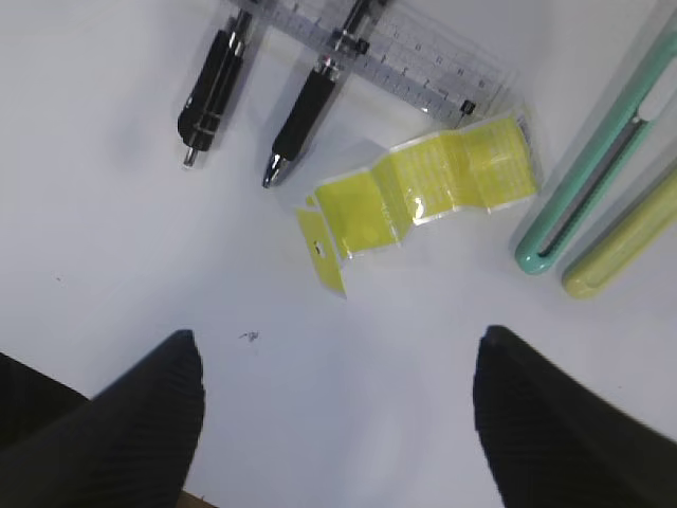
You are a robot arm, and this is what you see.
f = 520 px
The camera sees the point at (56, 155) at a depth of 0.231 metres.
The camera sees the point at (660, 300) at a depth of 0.249 metres.
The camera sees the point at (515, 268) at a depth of 0.245 metres.
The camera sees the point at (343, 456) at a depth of 0.273 metres.
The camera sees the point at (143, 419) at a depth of 0.087 metres.
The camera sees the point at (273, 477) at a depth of 0.276 metres.
